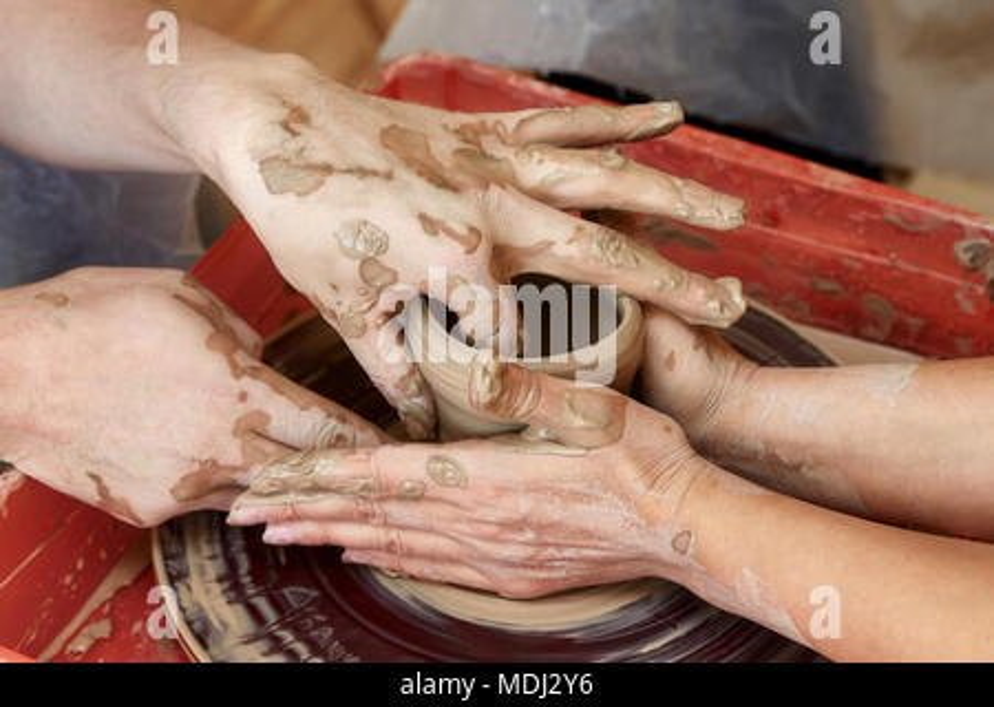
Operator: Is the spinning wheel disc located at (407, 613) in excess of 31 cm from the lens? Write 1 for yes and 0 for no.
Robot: 1
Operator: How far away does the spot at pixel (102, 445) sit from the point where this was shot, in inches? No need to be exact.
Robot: 23
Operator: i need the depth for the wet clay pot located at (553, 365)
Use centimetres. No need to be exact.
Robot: 57
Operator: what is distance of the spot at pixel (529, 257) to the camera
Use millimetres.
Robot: 591
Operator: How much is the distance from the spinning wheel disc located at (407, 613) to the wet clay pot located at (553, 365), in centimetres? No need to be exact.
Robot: 11
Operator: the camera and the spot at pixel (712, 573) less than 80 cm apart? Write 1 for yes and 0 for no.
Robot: 1
